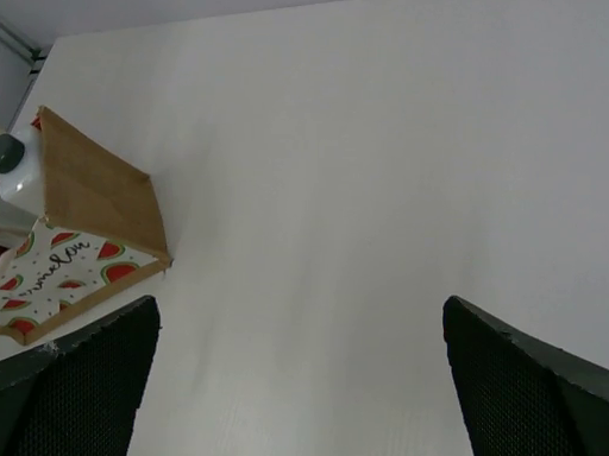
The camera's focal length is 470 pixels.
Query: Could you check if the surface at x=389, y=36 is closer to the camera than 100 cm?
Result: yes
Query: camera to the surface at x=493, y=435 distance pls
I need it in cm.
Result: 11 cm.
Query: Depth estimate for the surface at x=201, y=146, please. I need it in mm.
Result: 579 mm or so.
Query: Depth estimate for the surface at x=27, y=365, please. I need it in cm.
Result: It's 9 cm away.
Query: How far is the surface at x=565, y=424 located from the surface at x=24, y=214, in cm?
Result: It's about 50 cm.
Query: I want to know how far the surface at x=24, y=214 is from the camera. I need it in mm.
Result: That's 462 mm.
